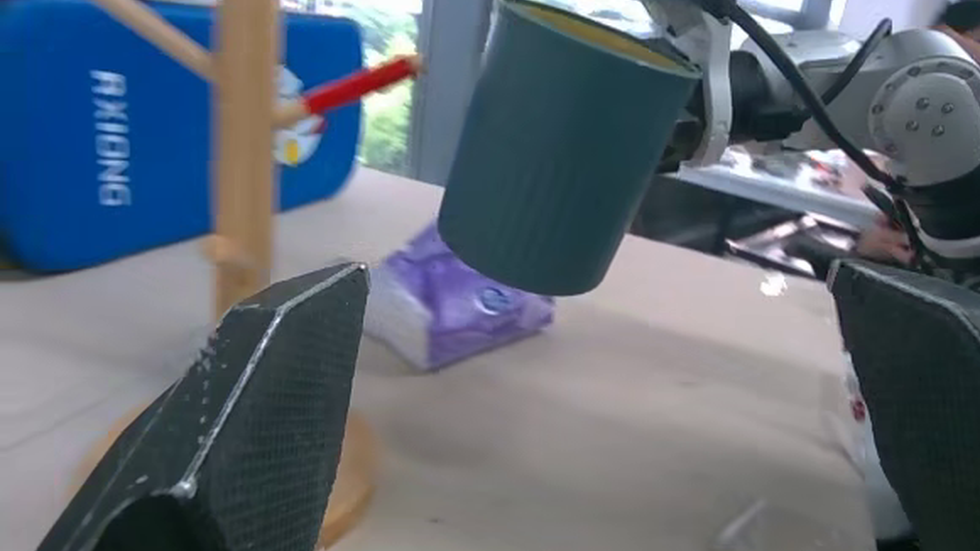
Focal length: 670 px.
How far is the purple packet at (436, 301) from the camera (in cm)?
42.6
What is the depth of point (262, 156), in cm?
24.7
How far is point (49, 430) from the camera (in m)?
0.299
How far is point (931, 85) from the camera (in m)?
0.335
